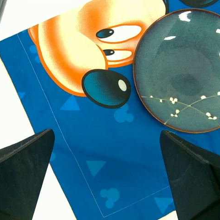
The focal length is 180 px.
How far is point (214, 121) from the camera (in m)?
0.307
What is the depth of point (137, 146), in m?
0.319
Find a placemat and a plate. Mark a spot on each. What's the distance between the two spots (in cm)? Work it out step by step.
Placemat: pixel (107, 160), depth: about 31.7 cm
Plate: pixel (192, 68), depth: about 32.2 cm
Difference in the image plane: about 22.5 cm
Depth difference = 32.2 - 31.7 = 0.5 cm
Total distance = sqrt(difference in the image plane^2 + depth difference^2) = sqrt(22.5^2 + 0.5^2) = 22.5 cm
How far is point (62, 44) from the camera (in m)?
0.323
